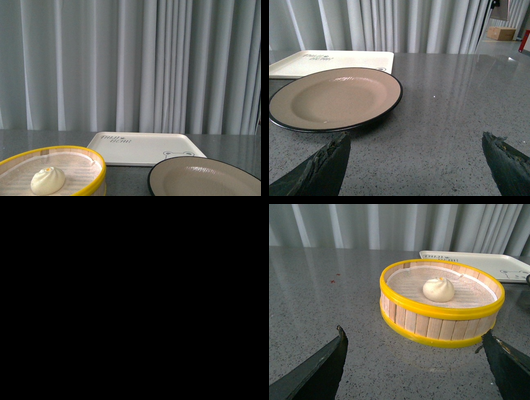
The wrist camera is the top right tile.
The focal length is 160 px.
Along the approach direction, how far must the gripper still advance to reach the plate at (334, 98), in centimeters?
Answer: approx. 21.1 centimeters
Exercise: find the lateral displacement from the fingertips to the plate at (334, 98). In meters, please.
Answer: left: 0.142 meters
